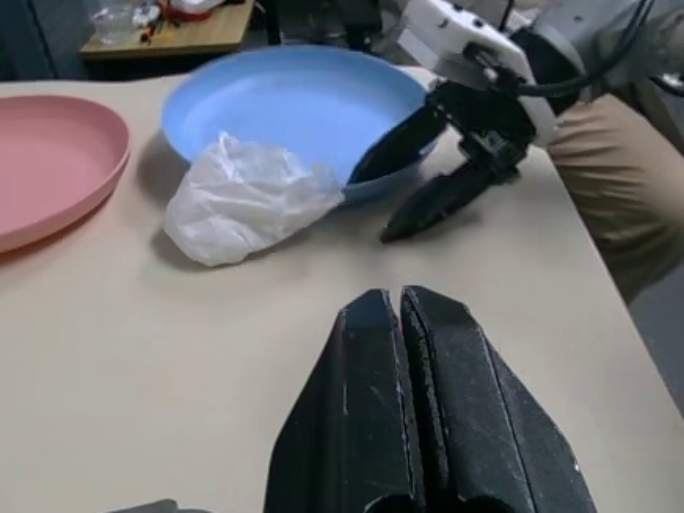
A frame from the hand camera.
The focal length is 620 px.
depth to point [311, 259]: 35 cm
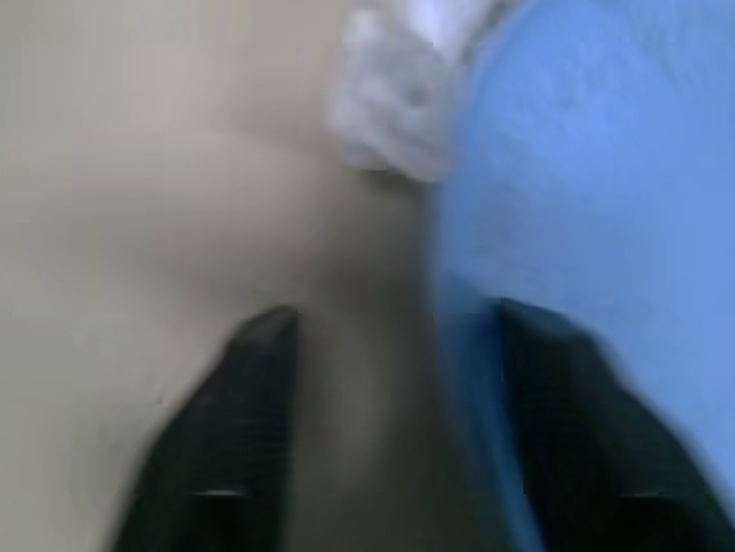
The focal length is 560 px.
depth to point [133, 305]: 10 cm
